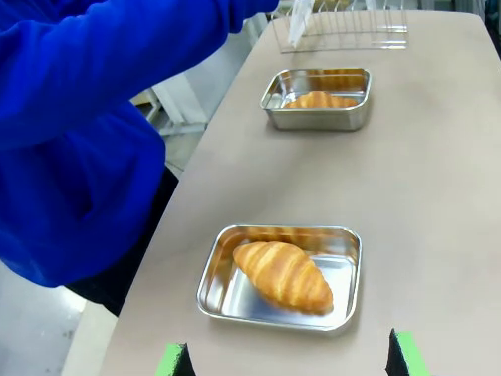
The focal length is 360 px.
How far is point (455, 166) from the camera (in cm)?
49.3
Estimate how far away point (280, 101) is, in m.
0.663
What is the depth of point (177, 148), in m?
2.152
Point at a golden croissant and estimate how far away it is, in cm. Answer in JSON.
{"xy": [278, 267], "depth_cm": 42.2}
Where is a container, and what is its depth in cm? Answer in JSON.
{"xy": [292, 83], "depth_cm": 65.6}
